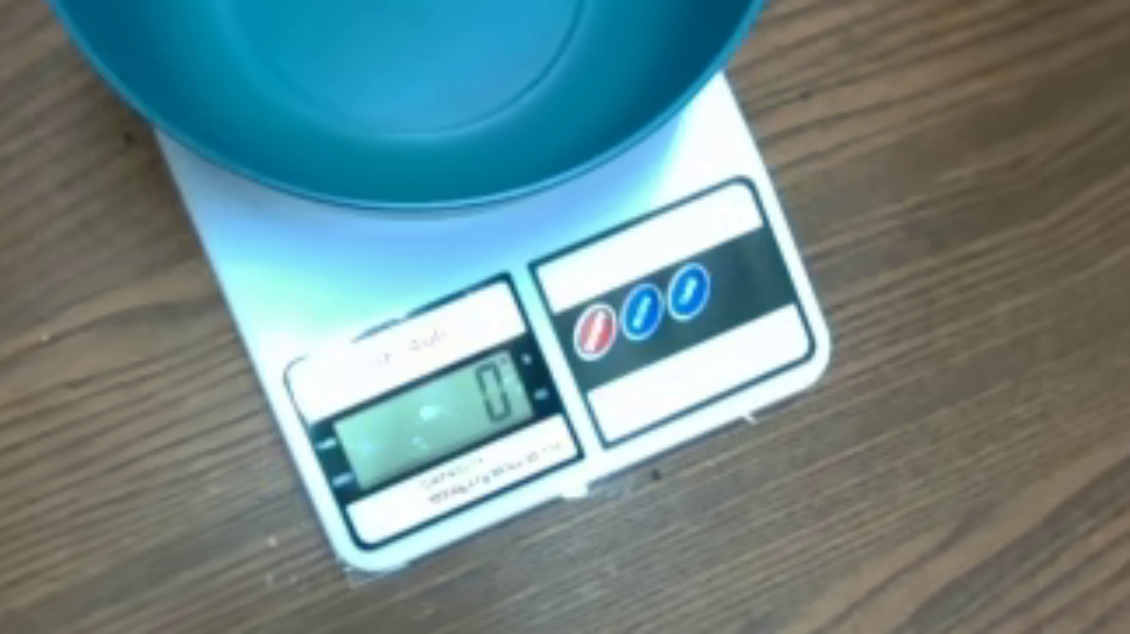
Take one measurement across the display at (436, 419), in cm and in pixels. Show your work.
True span: about 5.2 cm
Opposite edges: (349, 457), (522, 382)
Span in pixels = sqrt((522 - 349)^2 + (457 - 382)^2) = 189 px
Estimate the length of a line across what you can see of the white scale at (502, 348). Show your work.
True span: about 15.0 cm
Opposite edges: (256, 364), (760, 164)
Span in pixels = sqrt((760 - 256)^2 + (364 - 164)^2) = 542 px
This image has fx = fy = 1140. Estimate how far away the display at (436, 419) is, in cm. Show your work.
Distance from the camera = focal length * true span / span in pixels = 1140 * 5.2 / 189 = 31.4 cm
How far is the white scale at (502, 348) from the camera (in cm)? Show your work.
Distance from the camera = focal length * true span / span in pixels = 1140 * 15.0 / 542 = 31.5 cm
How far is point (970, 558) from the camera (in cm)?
33.8
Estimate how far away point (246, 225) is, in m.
0.308
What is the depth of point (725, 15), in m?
0.254
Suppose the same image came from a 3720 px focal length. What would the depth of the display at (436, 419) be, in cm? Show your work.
Distance from the camera = focal length * true span / span in pixels = 3720 * 5.2 / 189 = 102.3 cm
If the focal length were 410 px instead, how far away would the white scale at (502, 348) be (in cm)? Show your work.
Distance from the camera = focal length * true span / span in pixels = 410 * 15.0 / 542 = 11.3 cm
